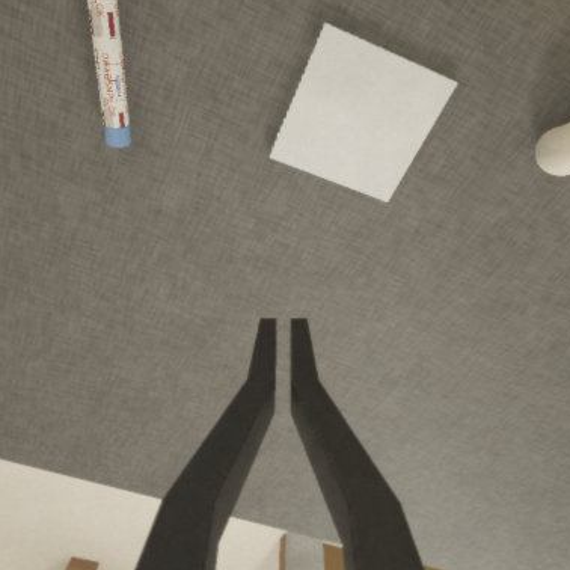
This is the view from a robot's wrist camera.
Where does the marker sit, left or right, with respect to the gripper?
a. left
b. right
a
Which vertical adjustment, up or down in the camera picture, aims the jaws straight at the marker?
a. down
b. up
b
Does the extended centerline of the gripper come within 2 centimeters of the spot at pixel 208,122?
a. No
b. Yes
a
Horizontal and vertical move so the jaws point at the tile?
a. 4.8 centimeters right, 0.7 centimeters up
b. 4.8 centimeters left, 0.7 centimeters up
a
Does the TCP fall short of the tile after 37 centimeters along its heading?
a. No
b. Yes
a
